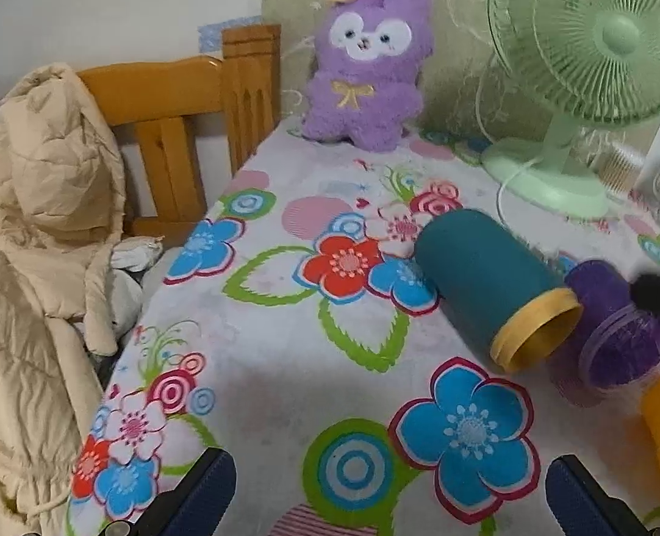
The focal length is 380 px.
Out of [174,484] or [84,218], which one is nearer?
[174,484]

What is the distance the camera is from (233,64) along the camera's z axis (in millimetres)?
433

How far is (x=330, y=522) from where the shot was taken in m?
0.145

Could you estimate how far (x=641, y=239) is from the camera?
0.344m

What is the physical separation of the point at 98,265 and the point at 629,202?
30.08 inches

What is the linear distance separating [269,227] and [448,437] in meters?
0.216

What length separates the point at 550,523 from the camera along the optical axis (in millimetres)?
134

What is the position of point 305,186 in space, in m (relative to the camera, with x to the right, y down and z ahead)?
(-0.025, -0.080, 0.364)

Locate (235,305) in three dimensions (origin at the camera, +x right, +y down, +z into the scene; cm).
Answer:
(-6.4, 2.4, 24.7)

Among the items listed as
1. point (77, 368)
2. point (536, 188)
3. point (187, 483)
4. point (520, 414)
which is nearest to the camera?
point (187, 483)

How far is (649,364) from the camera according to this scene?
0.575 ft

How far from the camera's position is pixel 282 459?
0.556 feet

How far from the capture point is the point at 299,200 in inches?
13.58

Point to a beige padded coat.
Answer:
(18, 296)

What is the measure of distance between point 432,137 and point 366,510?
45.9 centimetres

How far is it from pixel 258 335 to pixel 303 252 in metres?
0.083

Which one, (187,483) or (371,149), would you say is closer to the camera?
(187,483)

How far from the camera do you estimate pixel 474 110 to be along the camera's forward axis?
0.476 meters
